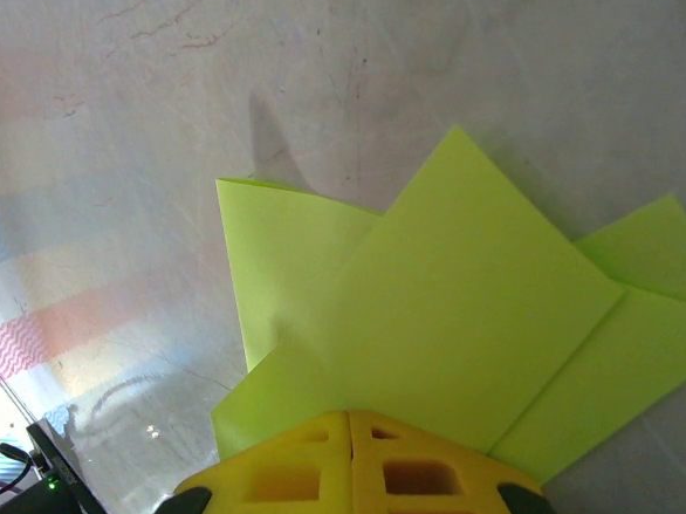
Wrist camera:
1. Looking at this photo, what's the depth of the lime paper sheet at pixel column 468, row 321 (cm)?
6.3 cm
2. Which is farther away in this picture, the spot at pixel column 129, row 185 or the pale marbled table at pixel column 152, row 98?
the spot at pixel column 129, row 185
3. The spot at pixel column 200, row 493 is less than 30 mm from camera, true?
nope
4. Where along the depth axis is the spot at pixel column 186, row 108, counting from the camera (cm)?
9.2 cm
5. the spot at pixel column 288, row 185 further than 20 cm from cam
nope
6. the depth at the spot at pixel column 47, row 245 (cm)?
20.0 cm
